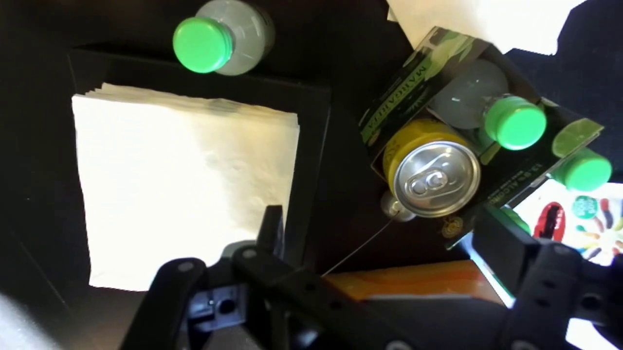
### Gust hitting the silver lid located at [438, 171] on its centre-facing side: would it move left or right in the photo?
right

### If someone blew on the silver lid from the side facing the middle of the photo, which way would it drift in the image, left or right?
right

